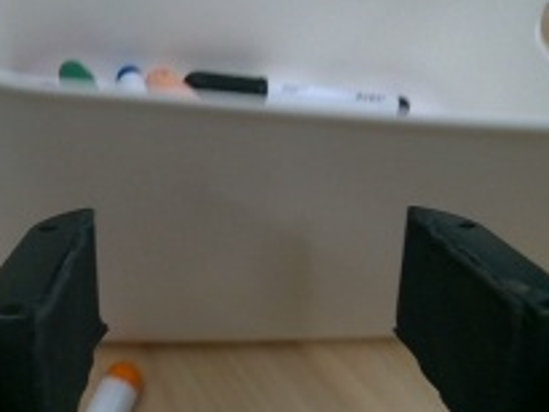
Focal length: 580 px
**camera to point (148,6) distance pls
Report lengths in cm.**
29.8cm

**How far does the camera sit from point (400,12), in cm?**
33.2cm

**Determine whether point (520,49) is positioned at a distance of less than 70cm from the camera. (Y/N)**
Y

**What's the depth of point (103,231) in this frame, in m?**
0.160m

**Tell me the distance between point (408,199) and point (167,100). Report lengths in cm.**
7.8cm

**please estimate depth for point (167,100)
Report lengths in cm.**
12.1cm

